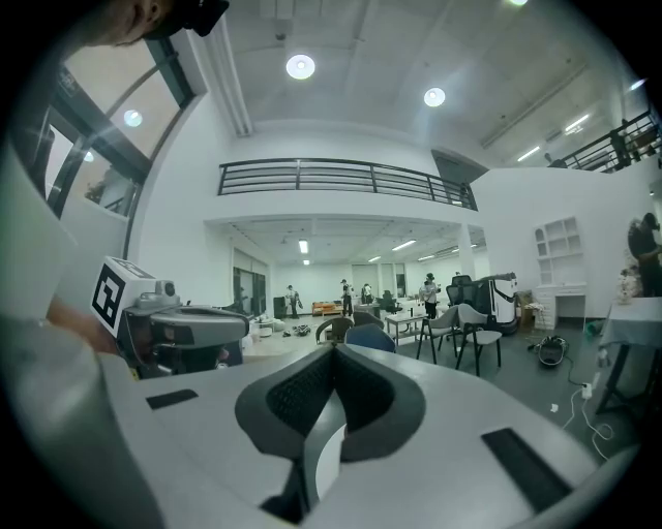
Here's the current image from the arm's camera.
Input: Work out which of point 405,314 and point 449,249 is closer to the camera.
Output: Point 405,314
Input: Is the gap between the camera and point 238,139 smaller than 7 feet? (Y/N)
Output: N
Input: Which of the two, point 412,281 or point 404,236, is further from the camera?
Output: Point 412,281
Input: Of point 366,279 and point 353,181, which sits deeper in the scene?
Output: Point 366,279
